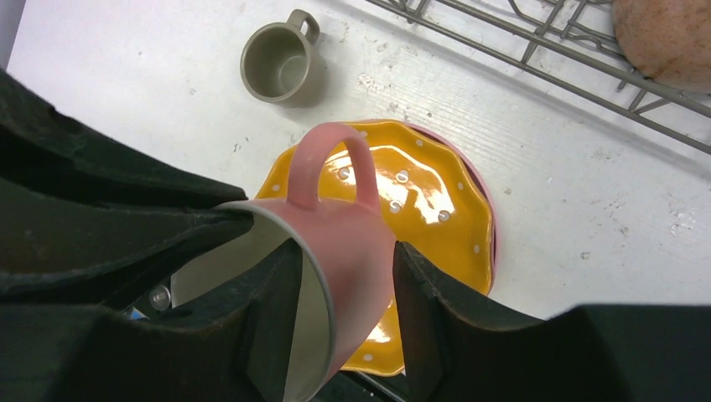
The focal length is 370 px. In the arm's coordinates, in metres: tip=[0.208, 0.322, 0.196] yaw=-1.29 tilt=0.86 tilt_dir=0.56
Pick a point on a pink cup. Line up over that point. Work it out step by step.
Pink cup: pixel (341, 234)
Spot straight below the gripper: (345, 244)
Offset right in the image ≈ 0.000 m
Offset up in the image ≈ 0.005 m
Image right, in the arm's axes = (cos(yaw), sin(yaw)) = (cos(-1.29), sin(-1.29)) = (0.277, -0.961)
Image up, in the arm's axes = (-sin(yaw), cos(yaw)) = (0.961, 0.277)
Move = offset right × image right + offset up × image up = 0.000 × (0.277, -0.961) + 0.005 × (0.961, 0.277) = (0.005, 0.001) m
Target = tip + move = (0.208, 0.322) + (0.005, 0.001) = (0.213, 0.323) m
Distance to move = √(0.005² + 0.001²) = 0.005 m
Already lined up (within 0.02 m)? 0.005 < 0.02, so yes
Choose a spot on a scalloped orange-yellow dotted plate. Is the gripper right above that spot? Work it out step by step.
Scalloped orange-yellow dotted plate: pixel (438, 217)
Spot straight below the gripper: (345, 244)
Offset right in the image ≈ 0.026 m
Offset up in the image ≈ -0.001 m
Image right, in the arm's axes = (cos(yaw), sin(yaw)) = (cos(-1.29), sin(-1.29)) = (0.277, -0.961)
Image up, in the arm's axes = (-sin(yaw), cos(yaw)) = (0.961, 0.277)
Move = offset right × image right + offset up × image up = 0.026 × (0.277, -0.961) + (-0.001) × (0.961, 0.277) = (0.006, -0.025) m
Target = tip + move = (0.208, 0.322) + (0.006, -0.025) = (0.214, 0.297) m
Distance to move = √(0.006² + (-0.025)²) = 0.026 m
Lined up (within 0.02 m)? 0.026 ≥ 0.02, so no
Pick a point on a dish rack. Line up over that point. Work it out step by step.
Dish rack: pixel (573, 39)
Spot straight below the gripper: (345, 244)
Offset right in the image ≈ 0.128 m
Offset up in the image ≈ 0.139 m
Image right, in the arm's axes = (cos(yaw), sin(yaw)) = (cos(-1.29), sin(-1.29)) = (0.277, -0.961)
Image up, in the arm's axes = (-sin(yaw), cos(yaw)) = (0.961, 0.277)
Move = offset right × image right + offset up × image up = 0.128 × (0.277, -0.961) + 0.139 × (0.961, 0.277) = (0.169, -0.085) m
Target = tip + move = (0.208, 0.322) + (0.169, -0.085) = (0.377, 0.237) m
Distance to move = √(0.169² + (-0.085)²) = 0.189 m
Already lined up (within 0.02 m)? 0.189 ≥ 0.02, so no
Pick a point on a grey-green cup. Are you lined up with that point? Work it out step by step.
Grey-green cup: pixel (282, 66)
Spot straight below the gripper: (345, 244)
Offset right in the image ≈ -0.124 m
Offset up in the image ≈ 0.137 m
Image right, in the arm's axes = (cos(yaw), sin(yaw)) = (cos(-1.29), sin(-1.29)) = (0.277, -0.961)
Image up, in the arm's axes = (-sin(yaw), cos(yaw)) = (0.961, 0.277)
Move = offset right × image right + offset up × image up = -0.124 × (0.277, -0.961) + 0.137 × (0.961, 0.277) = (0.097, 0.157) m
Target = tip + move = (0.208, 0.322) + (0.097, 0.157) = (0.305, 0.479) m
Distance to move = √(0.097² + 0.157²) = 0.185 m
Lined up (within 0.02 m)? 0.185 ≥ 0.02, so no
